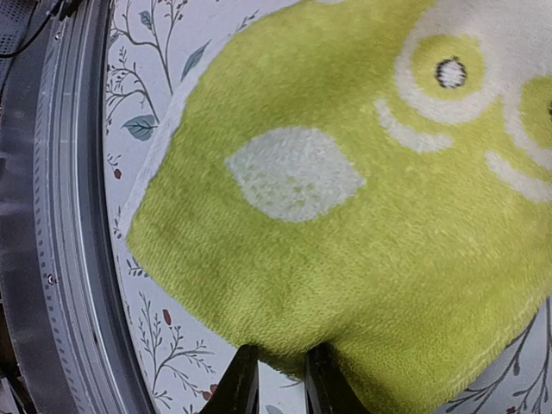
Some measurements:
Estimate the distance between the camera and the surface at (120, 83).
Answer: Approx. 0.162 meters.
Would you say the surface at (202, 336) sits under 0.067 meters away from the camera? Yes or no?
Answer: No.
What depth would a depth sensor at the camera report for the surface at (465, 295)?
Answer: Approx. 0.066 meters.
